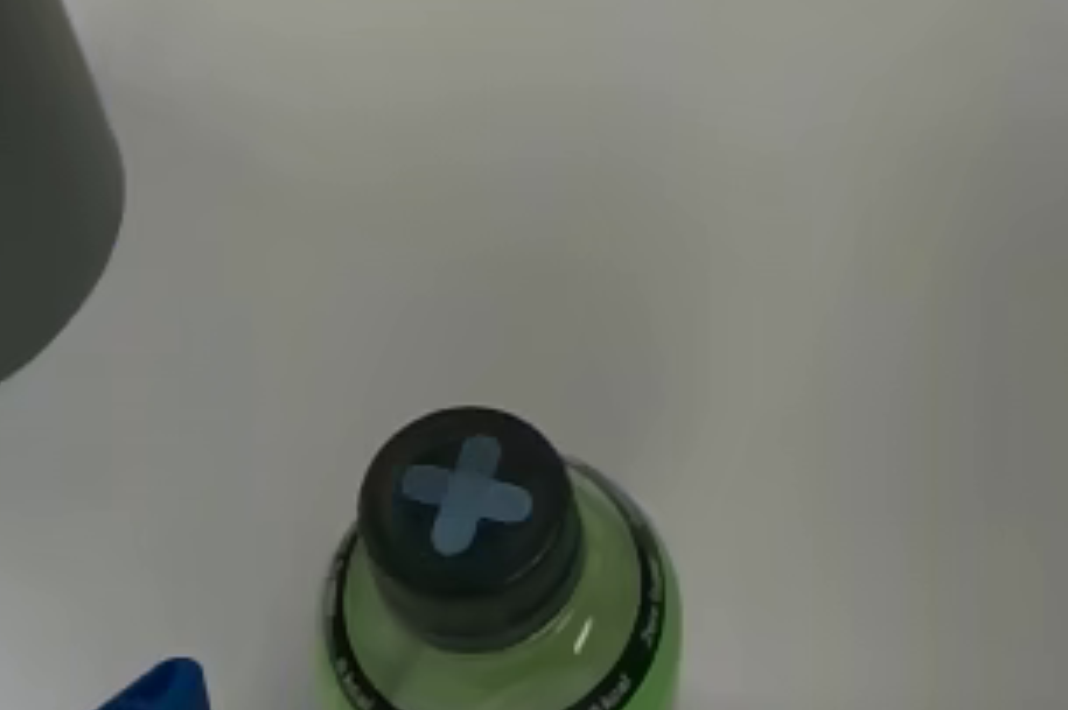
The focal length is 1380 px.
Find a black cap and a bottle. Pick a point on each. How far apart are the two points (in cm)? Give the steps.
Black cap: at (463, 526), depth ≈ 18.8 cm
Bottle: at (502, 634), depth ≈ 19.7 cm
Offset in the image plane ≈ 1.7 cm
Depth offset = 19.7 - 18.8 = 0.9 cm
Distance = sqrt(offset in the image plane^2 + depth offset^2) = sqrt(1.7^2 + 0.9^2) = 1.9 cm
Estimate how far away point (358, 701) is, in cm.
21.7
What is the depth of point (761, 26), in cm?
51.1
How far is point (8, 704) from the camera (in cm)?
37.3
